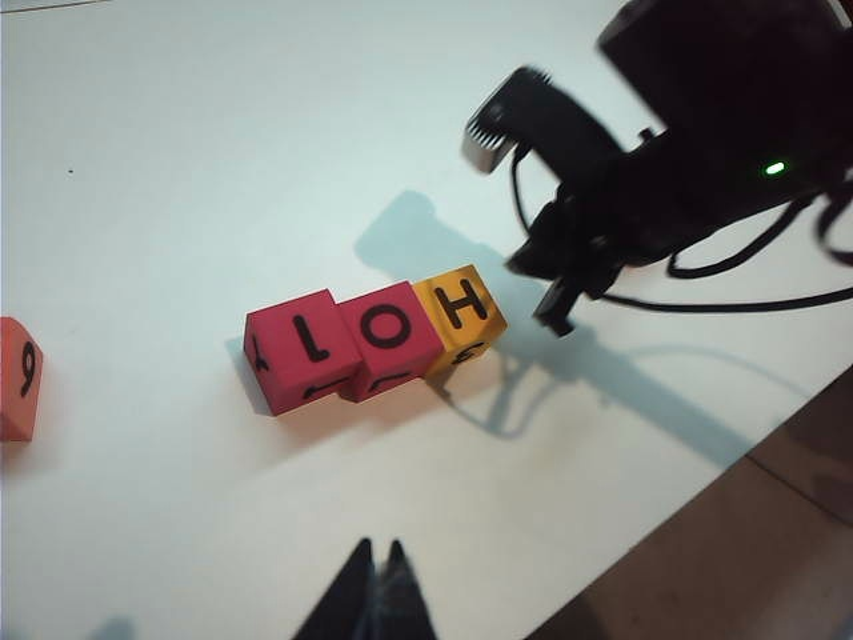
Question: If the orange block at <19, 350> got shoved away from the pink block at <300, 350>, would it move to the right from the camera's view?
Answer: no

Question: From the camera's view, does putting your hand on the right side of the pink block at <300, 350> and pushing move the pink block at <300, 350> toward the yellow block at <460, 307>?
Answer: no

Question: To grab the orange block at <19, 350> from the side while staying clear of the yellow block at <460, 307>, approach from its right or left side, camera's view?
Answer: left

